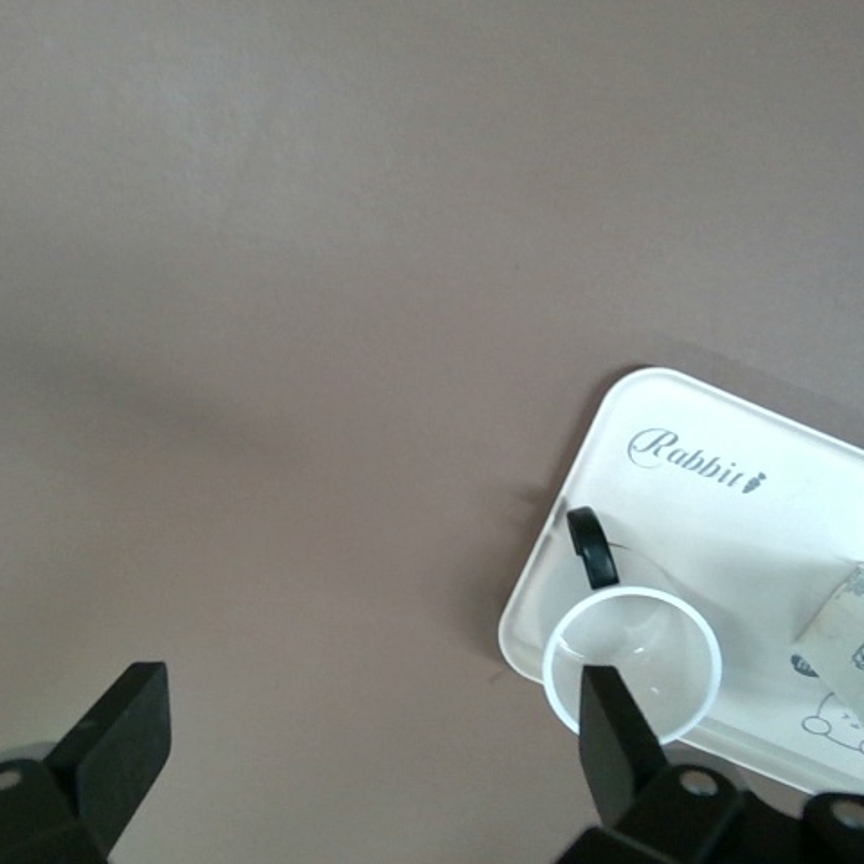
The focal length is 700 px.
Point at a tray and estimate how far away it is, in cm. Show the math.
Position in the image: (758, 508)
Edge pixels: (697, 745), (825, 436)
Span in pixels = sqrt((825 - 697)^2 + (745 - 436)^2) = 334 px
Real span ≈ 22.4 cm
Distance from the camera = focal length * real span / span in pixels = 700 * 22.4 / 334 = 46.9 cm
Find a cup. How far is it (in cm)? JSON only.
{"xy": [641, 630], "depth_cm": 46.0}
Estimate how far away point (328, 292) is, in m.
0.440
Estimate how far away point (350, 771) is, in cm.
49.8
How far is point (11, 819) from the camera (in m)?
0.095
